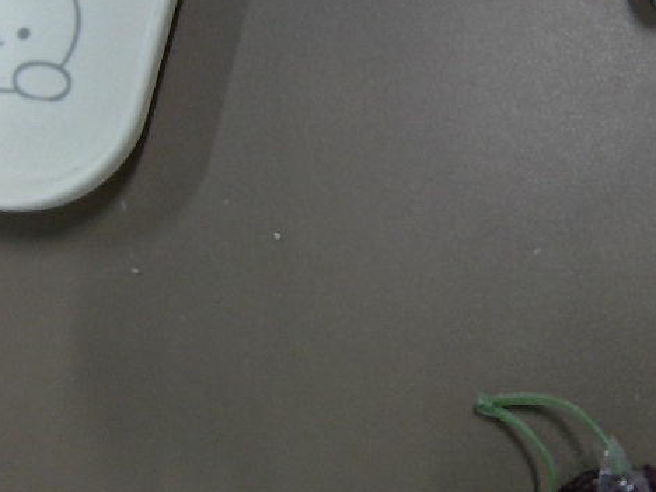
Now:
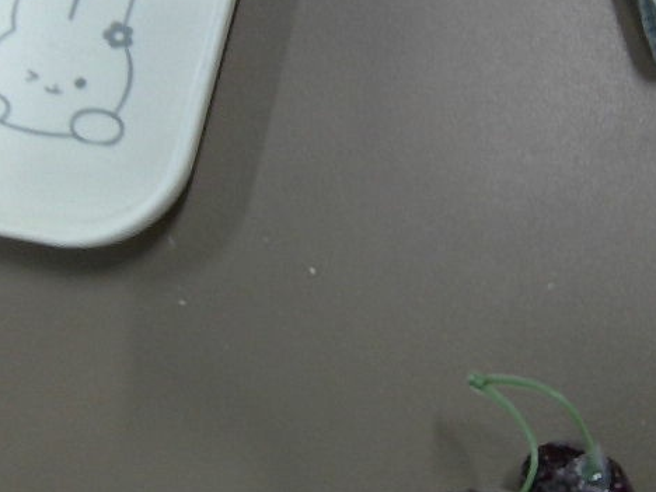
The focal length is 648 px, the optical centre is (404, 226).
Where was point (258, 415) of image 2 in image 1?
[218, 394]
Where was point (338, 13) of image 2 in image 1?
out of view
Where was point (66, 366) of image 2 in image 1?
[9, 342]
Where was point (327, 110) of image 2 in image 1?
[294, 60]
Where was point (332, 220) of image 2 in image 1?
[300, 182]
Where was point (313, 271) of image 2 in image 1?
[277, 235]
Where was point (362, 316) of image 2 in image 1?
[332, 286]
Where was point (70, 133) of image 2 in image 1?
[13, 88]
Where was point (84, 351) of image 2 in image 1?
[29, 325]
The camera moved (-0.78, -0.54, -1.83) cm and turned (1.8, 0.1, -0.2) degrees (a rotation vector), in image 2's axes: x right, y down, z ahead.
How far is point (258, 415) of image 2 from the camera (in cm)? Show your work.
In image 1: (218, 394)
Lens distortion: small
With the camera's turn undone = (218, 394) rotated by (-1.8, -0.1, 0.2) degrees = (215, 415)
Shift in x = 215 - 258 = -43 px
Pixels from centre = 215 - 404 = -189 px
Depth = (focal length * move right - pixels from centre * move ahead) / shift = (648 * (-0.78) - (-189) * (-1.83)) / (-43) = (-505.44 - 345.87) / (-43) = -851.31 / (-43) = 19.8 cm
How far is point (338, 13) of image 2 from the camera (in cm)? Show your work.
In image 1: out of view, so can't triangulate
Depth ~ 22.4 cm
